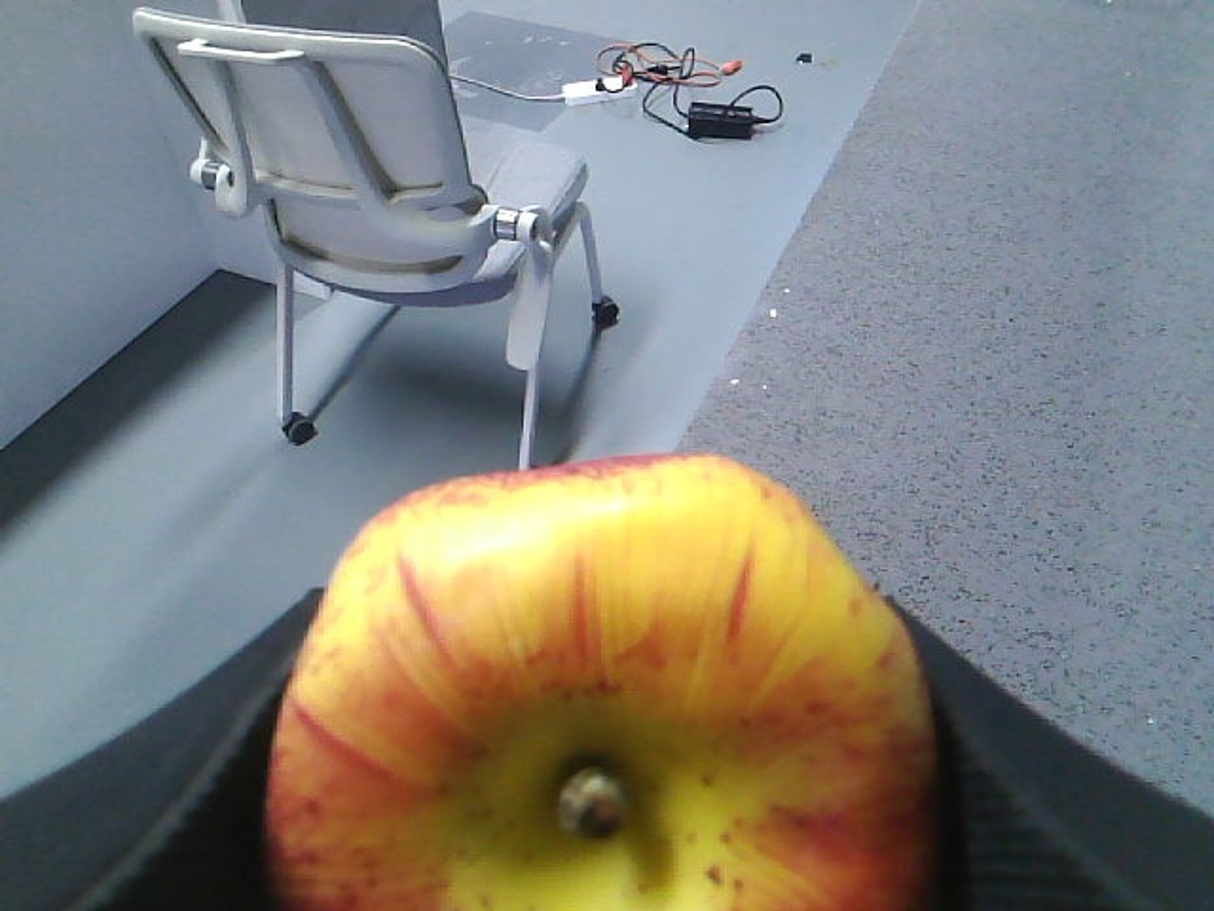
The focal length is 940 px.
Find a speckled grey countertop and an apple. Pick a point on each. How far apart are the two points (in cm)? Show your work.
Speckled grey countertop: at (1006, 287), depth ≈ 76.8 cm
Apple: at (607, 663), depth ≈ 8.5 cm
Difference across the image ≈ 35.4 cm
Depth difference = 76.8 − 8.5 = 68.3 cm
Distance = √(difference across the image² + depth difference²) = √(35.4² + 68.3²) = 76.9 cm
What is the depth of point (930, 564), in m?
0.581
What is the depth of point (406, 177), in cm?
128.2
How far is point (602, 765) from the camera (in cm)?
9.0
